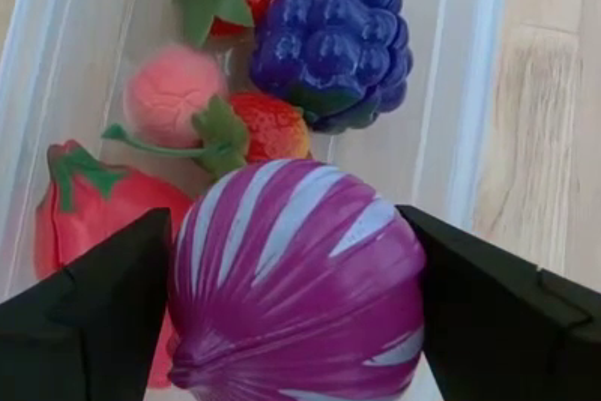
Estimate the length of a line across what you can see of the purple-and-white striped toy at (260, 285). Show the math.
Physical size: about 4.4 cm
Edge pixels: (169, 285), (419, 285)
Size in the image = 419 - 169 = 250 px
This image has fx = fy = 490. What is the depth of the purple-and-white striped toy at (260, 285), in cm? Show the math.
Distance = focal length * physical size / size in the image = 490 * 4.4 / 250 = 8.6 cm
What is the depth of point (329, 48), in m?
0.131
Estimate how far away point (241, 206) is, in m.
0.087
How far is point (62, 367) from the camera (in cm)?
5.3
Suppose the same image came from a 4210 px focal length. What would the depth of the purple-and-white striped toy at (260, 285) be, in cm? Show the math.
Distance = focal length * physical size / size in the image = 4210 * 4.4 / 250 = 74.1 cm
